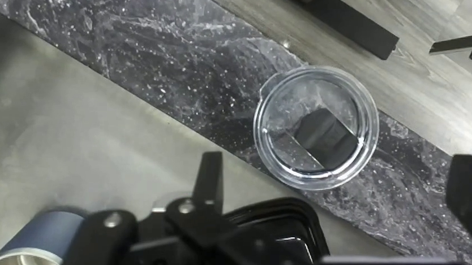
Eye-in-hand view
> is the lid near (314, 118) thinner than 200 millimetres across
Yes.
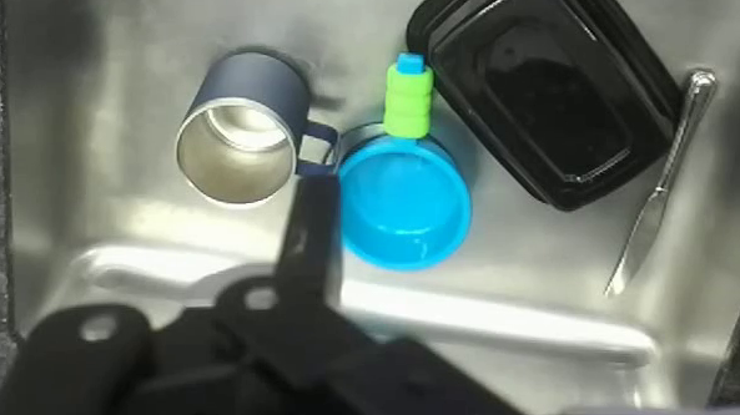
> is the cup near (245, 124) thinner than 300 millimetres across
Yes.
